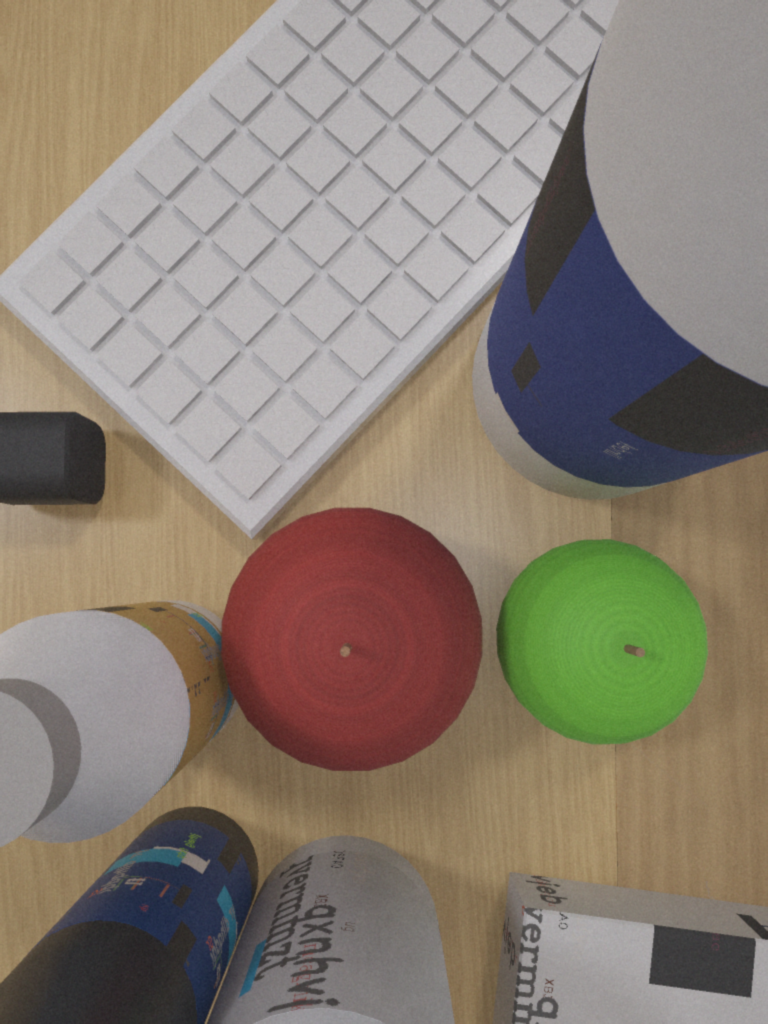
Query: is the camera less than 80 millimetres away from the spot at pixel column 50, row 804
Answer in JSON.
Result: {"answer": false}
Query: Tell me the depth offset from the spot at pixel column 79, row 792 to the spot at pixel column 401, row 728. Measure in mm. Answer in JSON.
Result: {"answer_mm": 46}
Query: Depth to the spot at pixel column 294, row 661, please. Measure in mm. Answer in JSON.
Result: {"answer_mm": 200}
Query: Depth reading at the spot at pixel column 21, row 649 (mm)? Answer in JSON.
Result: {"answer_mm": 168}
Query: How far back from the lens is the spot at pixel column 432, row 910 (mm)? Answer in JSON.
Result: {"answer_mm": 249}
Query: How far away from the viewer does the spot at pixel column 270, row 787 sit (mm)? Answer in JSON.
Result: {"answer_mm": 267}
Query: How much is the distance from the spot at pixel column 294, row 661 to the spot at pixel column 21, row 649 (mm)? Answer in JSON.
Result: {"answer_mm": 66}
